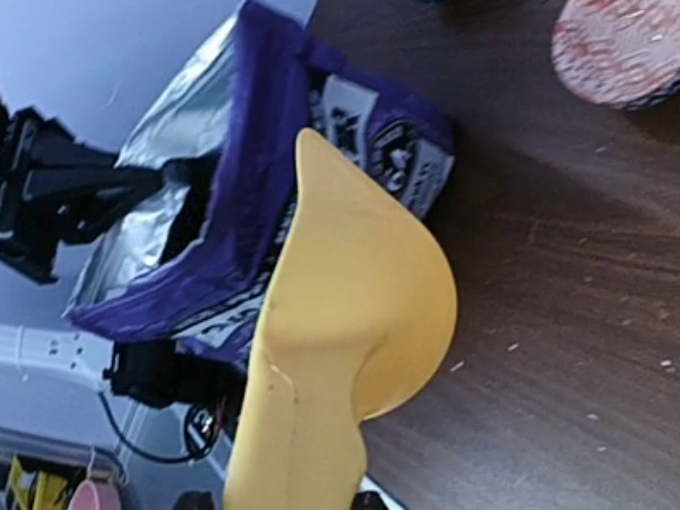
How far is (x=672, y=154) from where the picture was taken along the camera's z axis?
364mm

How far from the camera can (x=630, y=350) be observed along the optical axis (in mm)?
354

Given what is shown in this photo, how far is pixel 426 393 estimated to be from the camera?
1.559ft

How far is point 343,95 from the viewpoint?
0.354 m

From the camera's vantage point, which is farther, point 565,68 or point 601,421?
point 565,68

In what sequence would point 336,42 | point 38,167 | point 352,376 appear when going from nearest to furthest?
1. point 352,376
2. point 38,167
3. point 336,42

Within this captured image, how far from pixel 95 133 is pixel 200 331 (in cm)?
47.1

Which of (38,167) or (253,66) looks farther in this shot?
(38,167)

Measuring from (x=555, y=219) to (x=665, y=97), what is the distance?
0.127 metres

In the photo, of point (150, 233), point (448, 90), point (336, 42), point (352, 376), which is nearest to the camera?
point (352, 376)

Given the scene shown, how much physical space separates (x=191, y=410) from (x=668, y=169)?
2.026 ft

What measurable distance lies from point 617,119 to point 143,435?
751mm

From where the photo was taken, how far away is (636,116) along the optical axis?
1.288 feet

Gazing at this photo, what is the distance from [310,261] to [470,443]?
35.1 centimetres

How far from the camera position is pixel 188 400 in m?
0.661

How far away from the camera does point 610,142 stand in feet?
1.331

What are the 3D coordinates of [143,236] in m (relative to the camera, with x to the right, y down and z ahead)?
(-0.121, -0.010, 0.347)

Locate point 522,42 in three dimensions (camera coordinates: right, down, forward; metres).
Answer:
(0.171, -0.190, 0.495)

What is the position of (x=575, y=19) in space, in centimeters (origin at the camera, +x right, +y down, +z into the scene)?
(18.4, -17.3, 39.7)

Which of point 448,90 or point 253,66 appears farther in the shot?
point 448,90

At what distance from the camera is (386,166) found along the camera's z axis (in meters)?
0.415

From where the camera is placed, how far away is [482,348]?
44.7 centimetres

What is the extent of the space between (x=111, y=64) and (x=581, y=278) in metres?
0.638
